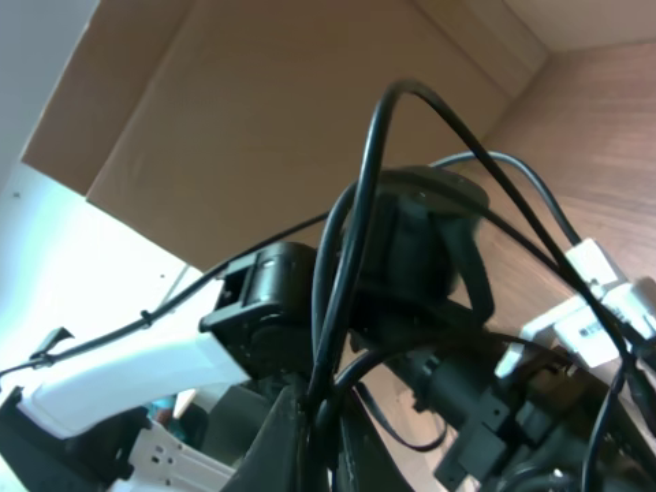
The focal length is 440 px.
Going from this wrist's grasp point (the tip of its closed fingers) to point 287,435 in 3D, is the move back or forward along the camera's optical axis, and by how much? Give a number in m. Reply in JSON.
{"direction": "back", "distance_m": 0.025}

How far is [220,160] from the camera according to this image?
891 millimetres

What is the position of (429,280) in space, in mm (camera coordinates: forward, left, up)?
(249, -57, -19)

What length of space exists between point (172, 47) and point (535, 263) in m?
0.719

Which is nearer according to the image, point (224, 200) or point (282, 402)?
point (282, 402)

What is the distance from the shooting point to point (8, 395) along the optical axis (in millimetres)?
318

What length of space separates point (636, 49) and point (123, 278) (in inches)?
80.75

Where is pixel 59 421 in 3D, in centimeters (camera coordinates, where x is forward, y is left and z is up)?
(32.5, 20.0, -13.1)

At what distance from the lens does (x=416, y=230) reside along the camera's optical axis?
0.238m

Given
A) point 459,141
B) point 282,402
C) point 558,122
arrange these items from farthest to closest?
point 459,141
point 558,122
point 282,402

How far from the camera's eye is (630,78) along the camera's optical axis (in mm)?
657

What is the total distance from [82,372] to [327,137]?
0.690 m

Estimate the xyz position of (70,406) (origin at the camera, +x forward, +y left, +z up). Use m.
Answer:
(0.318, 0.188, -0.117)

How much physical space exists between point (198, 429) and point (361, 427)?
2.778m

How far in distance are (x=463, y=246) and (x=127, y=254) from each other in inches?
80.65

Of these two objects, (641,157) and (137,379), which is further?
(641,157)

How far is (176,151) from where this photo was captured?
0.876 meters

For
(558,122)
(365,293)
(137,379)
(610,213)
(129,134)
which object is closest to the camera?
(365,293)

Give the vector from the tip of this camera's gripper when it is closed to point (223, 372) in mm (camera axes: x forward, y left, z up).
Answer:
(190, 66, -47)

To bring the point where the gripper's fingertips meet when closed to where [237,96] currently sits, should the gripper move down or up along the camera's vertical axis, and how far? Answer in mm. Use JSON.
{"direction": "up", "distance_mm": 324}

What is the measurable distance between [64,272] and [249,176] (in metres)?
1.534

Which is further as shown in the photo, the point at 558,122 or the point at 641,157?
the point at 558,122

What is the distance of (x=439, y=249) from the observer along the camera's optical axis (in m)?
0.240

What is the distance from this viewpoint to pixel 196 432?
99.52 inches

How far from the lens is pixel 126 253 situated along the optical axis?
6.639 feet

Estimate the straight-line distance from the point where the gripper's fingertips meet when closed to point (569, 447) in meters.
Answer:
0.161

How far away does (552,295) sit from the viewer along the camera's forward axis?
1.831 feet
